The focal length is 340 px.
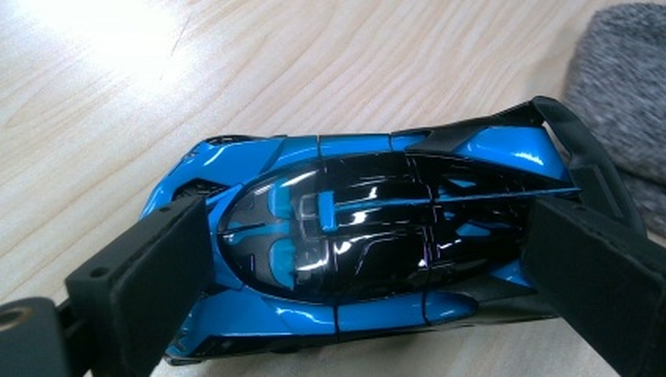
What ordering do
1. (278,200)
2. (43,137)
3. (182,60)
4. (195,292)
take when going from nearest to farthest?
1. (195,292)
2. (278,200)
3. (43,137)
4. (182,60)

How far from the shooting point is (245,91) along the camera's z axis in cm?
15.2

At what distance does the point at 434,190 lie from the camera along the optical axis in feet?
0.306

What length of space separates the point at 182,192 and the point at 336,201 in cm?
5.0

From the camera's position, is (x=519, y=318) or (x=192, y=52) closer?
(x=519, y=318)

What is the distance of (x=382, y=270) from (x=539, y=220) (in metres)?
0.039

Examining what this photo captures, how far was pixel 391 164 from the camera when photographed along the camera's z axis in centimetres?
9.8

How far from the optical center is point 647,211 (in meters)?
0.131

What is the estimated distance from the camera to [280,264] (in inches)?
3.60

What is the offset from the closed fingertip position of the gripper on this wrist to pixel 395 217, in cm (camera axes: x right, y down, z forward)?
(0.6, 0.1, -2.4)

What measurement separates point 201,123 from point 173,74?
0.106 feet

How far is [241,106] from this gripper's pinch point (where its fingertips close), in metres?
0.075

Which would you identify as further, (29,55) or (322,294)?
(29,55)

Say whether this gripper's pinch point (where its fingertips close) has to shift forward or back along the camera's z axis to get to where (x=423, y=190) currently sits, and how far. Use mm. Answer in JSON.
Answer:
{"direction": "back", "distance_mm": 20}

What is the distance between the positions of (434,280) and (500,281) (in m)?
0.018

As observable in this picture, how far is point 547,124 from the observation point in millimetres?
110

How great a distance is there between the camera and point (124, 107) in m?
0.145

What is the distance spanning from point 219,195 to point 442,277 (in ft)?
0.221

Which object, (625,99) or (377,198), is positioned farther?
(625,99)

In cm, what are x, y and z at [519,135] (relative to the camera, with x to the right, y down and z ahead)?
(6.0, -1.7, 10.9)

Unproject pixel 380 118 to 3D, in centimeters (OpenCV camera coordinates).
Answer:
(2.2, -3.0, 14.8)

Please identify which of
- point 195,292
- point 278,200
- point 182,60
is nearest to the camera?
point 195,292

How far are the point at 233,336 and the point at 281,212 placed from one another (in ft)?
0.113

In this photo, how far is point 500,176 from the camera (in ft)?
0.336

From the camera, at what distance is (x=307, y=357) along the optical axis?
10.6 cm

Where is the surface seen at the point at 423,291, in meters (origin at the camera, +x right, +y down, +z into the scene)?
(0.024, 0.027, 0.089)

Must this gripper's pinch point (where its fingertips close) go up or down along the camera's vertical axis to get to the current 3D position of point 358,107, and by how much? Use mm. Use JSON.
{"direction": "up", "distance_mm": 42}
